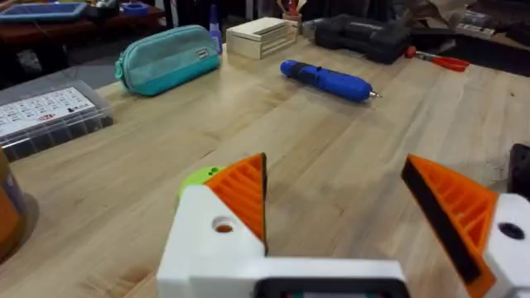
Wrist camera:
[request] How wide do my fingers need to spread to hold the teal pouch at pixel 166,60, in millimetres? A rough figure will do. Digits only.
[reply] 105
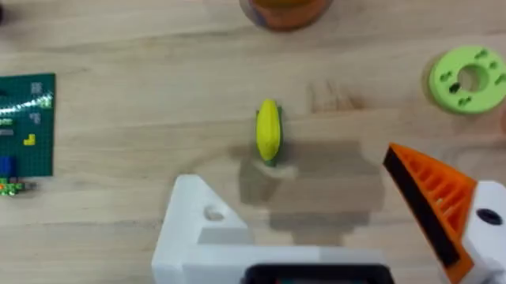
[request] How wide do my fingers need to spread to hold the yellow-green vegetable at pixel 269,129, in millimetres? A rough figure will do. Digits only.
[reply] 35
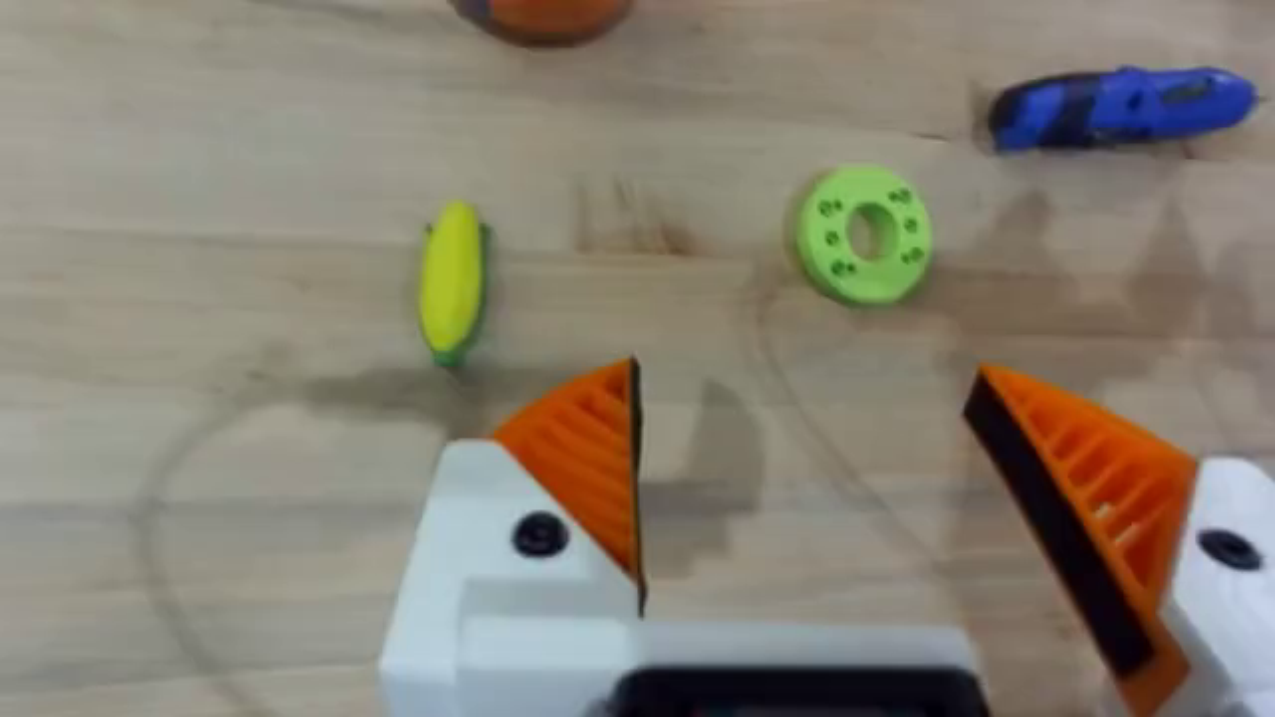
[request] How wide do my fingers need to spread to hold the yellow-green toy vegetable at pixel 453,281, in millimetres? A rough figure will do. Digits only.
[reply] 36
